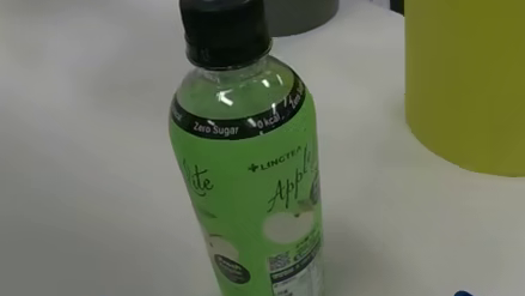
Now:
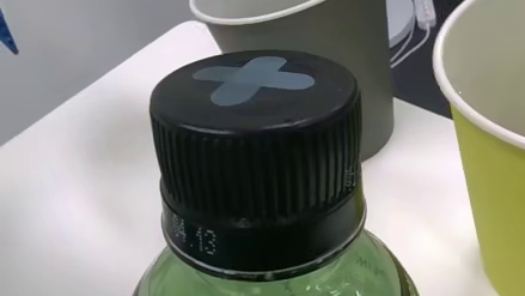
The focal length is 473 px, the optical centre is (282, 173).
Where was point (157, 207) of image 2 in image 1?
[75, 49]
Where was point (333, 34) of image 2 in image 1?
out of view
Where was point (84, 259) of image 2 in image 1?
out of view
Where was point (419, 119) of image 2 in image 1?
[364, 6]
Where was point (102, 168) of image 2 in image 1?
[21, 14]
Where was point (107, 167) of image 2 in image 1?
[27, 14]
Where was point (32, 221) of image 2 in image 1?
out of view
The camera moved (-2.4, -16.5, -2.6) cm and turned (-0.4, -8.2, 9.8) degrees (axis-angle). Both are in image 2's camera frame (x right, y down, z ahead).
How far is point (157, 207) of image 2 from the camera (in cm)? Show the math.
Same point in image 1: (75, 49)
Lens distortion: small
Without the rotation = (75, 49) rotated by (0.4, 8.2, -9.8) degrees = (134, 82)
Parallax in y = 82 - 207 = -125 px
Pixels from centre = 82 - 173 = -91 px
Depth = (focal length · move down - pixels from centre · move ahead) / parallax = (473 · (-16.5) - (-91) · (-2.6)) / (-125) = (-7804.5 - 236.6) / (-125) = -8041.1 / (-125) = 64.3 cm
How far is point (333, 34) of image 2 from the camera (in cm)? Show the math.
Same point in image 1: out of view, so can't triangulate
Estimated depth ≈ 43.0 cm
